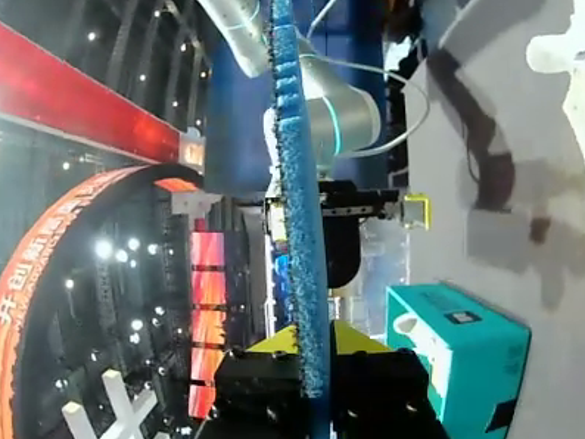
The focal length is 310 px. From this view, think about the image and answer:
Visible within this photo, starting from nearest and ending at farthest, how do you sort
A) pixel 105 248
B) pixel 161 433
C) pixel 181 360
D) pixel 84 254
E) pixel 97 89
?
1. pixel 97 89
2. pixel 84 254
3. pixel 105 248
4. pixel 161 433
5. pixel 181 360

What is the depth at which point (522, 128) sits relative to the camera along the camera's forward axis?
1.168 feet

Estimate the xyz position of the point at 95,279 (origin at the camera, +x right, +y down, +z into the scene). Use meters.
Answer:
(-3.537, 1.063, 4.667)

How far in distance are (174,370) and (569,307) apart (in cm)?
793.5

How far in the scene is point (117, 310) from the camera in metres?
5.149

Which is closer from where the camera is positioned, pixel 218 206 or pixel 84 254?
pixel 84 254

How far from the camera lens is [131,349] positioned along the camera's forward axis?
5392mm

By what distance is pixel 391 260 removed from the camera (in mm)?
4137

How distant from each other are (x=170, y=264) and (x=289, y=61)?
24.885 ft

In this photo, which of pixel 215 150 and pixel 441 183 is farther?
pixel 215 150

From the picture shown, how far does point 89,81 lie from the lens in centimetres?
353.7

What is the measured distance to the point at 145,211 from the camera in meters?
6.039

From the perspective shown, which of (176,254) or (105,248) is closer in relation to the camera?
(105,248)

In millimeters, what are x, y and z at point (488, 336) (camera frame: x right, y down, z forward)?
(269, 171, 354)

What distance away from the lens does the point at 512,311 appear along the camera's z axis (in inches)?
15.40

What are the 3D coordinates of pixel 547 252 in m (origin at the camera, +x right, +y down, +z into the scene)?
(0.336, 0.049, 0.313)

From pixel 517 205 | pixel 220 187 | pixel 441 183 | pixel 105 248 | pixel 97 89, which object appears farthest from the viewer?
pixel 105 248

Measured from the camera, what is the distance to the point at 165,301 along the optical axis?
6.644 metres

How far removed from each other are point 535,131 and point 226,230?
727.5cm

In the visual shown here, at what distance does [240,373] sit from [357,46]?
11.599 feet

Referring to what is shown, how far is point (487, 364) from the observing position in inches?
13.37

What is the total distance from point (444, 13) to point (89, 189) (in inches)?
217.50

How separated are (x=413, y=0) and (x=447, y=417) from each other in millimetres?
3670
